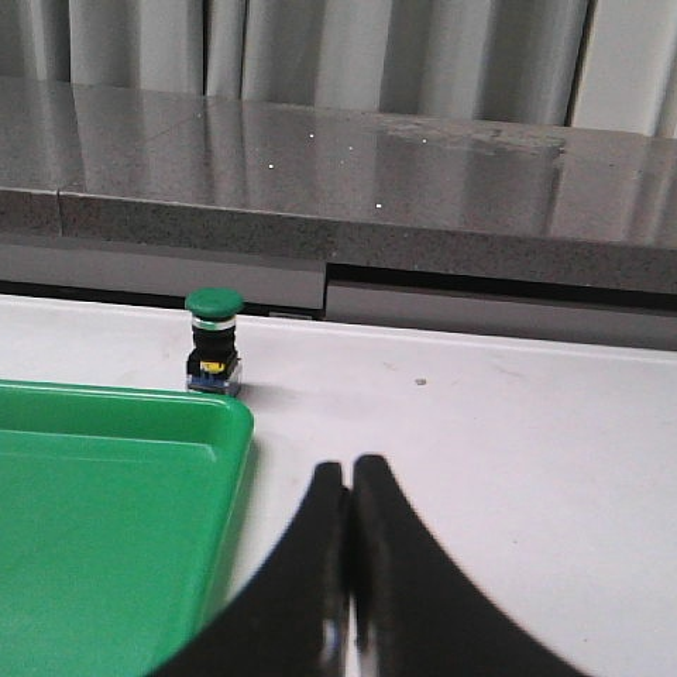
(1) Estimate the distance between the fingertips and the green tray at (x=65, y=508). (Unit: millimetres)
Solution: Approx. 321 millimeters.
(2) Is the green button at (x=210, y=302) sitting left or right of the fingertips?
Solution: Left.
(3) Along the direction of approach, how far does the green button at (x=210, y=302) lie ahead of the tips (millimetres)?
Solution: Approx. 342 millimeters.
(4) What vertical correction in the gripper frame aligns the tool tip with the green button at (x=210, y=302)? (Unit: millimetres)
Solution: 79 millimeters down.
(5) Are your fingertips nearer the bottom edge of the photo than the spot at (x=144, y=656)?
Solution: No.
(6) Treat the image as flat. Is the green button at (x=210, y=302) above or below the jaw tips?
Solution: Above.
